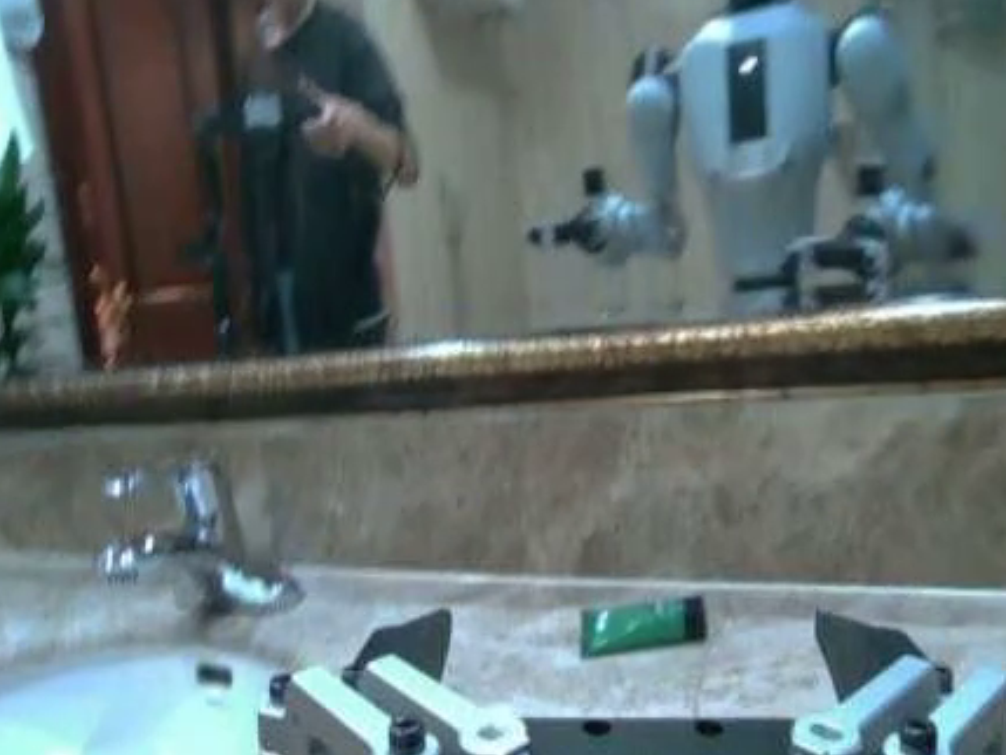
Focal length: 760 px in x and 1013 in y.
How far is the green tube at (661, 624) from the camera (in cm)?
60.7
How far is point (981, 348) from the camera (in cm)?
57.4
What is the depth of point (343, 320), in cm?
172.3
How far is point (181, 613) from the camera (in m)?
0.77
